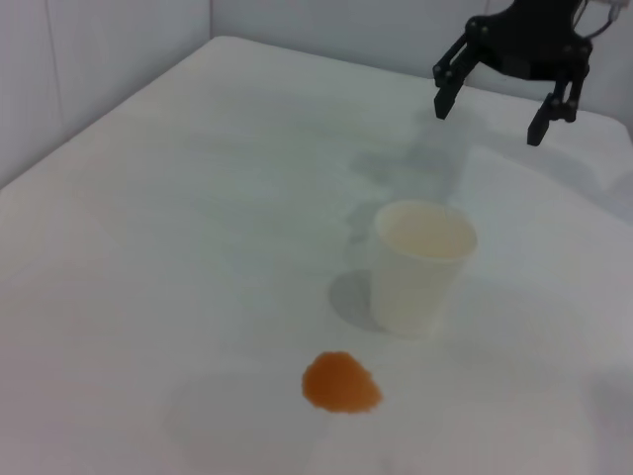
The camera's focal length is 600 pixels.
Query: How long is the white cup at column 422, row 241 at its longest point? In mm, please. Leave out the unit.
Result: 98
